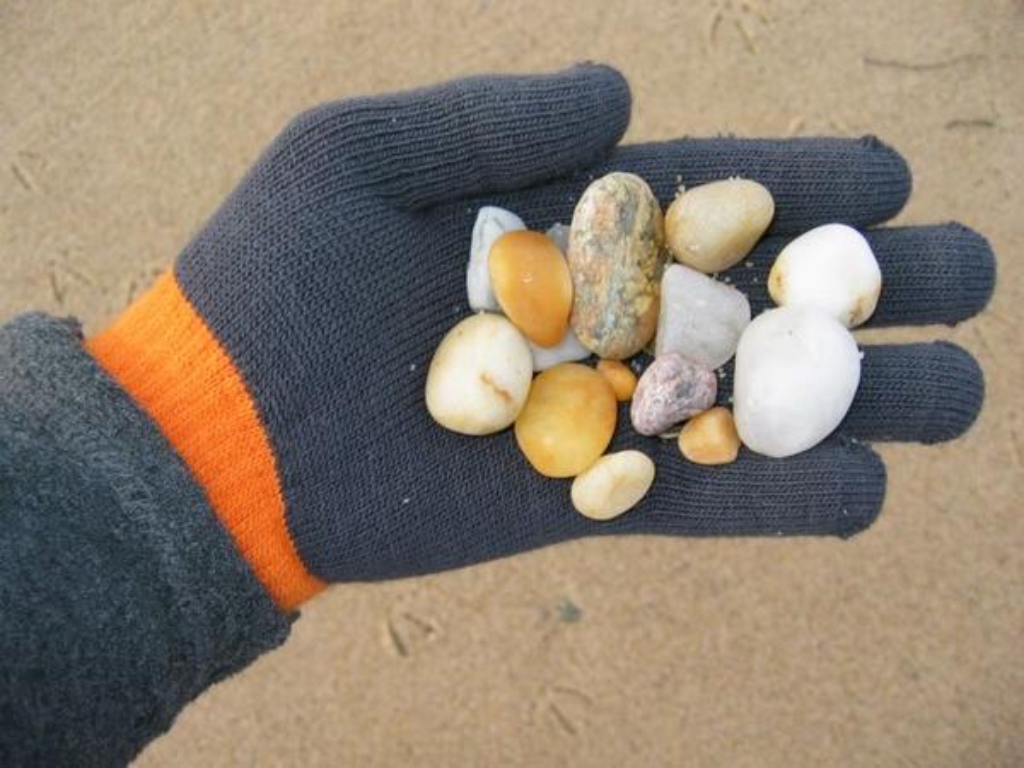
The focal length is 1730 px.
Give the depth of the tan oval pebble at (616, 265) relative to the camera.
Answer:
0.401m
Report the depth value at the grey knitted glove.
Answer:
0.408m
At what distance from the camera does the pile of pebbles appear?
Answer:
0.409m
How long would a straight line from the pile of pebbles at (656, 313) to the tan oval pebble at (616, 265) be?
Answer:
0.016m
